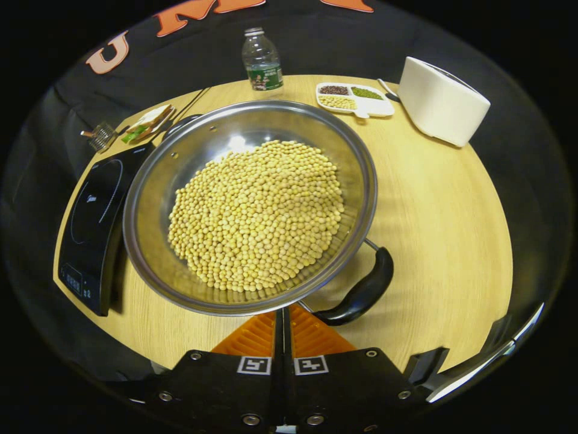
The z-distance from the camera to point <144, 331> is 0.150 m.
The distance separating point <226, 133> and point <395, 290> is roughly 0.277 m.
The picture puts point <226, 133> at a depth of 0.213 m.
